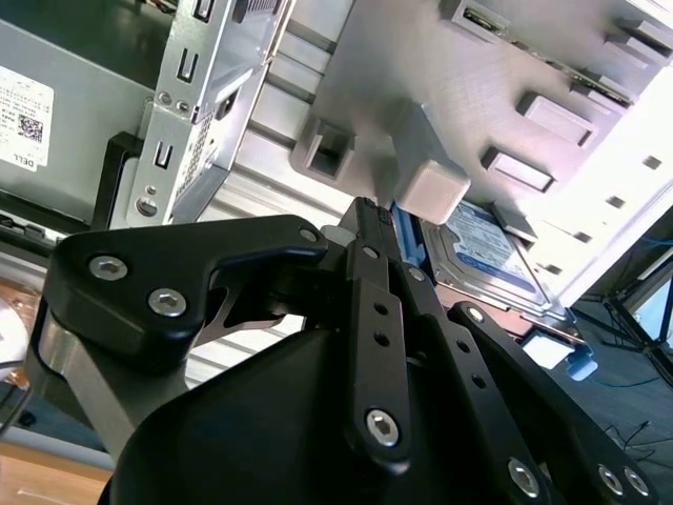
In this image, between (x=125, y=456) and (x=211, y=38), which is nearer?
(x=125, y=456)

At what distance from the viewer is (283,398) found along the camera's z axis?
7.1 cm

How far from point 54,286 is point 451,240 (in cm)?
23.1

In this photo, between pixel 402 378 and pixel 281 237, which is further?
pixel 281 237

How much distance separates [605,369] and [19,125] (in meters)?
1.934

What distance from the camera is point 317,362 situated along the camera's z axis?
0.268ft

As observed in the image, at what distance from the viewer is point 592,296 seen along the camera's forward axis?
4.496 feet

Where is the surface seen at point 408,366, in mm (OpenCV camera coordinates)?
(16, 26, 92)

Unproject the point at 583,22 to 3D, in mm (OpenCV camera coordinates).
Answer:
(169, -155, 281)

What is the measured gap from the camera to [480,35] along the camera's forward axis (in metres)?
0.277

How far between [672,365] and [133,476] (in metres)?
1.349

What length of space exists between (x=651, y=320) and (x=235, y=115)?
4.717 feet

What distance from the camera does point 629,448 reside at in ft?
6.133

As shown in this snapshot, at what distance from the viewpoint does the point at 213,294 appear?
96 mm

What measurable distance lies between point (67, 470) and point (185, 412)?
1005mm

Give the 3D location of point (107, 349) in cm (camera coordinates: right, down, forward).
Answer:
(-4.0, 1.7, 7.2)

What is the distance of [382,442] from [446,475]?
0.051 feet

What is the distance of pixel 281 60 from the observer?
30.8cm

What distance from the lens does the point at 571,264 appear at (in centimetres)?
39.3

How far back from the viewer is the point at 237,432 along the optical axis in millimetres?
61

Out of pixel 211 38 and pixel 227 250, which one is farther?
pixel 211 38

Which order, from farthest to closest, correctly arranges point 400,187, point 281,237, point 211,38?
point 400,187 > point 211,38 > point 281,237

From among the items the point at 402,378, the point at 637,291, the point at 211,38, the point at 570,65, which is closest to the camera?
the point at 402,378
